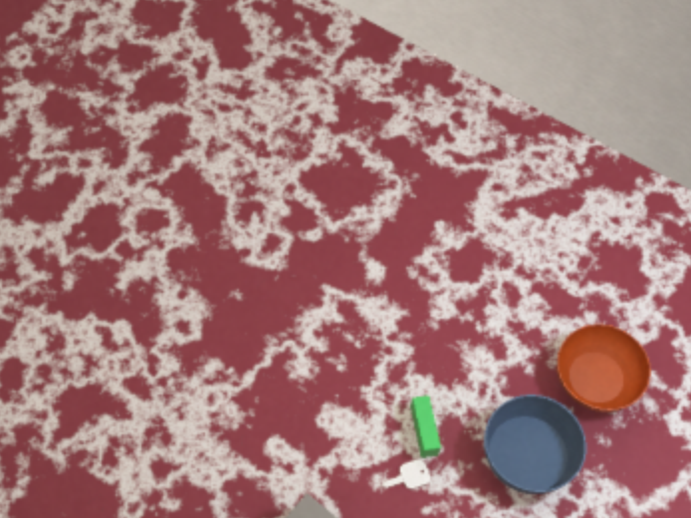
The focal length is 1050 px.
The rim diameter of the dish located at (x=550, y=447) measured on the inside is 102 millimeters.
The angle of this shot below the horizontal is 62 deg.
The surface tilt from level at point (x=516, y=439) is 0 deg.
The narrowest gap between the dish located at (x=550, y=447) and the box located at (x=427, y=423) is 45 millimeters.
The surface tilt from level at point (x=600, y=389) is 0 deg.
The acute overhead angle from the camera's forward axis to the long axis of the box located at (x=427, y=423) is 14 deg.
